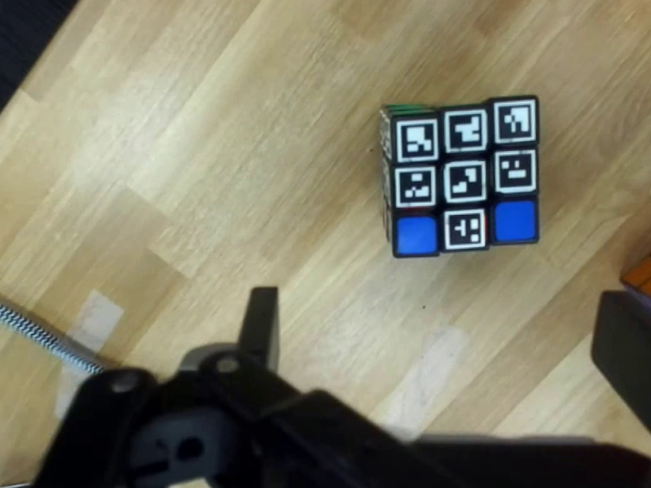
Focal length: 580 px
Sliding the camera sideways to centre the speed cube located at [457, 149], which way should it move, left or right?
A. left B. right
B
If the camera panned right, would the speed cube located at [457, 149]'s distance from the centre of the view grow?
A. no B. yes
A
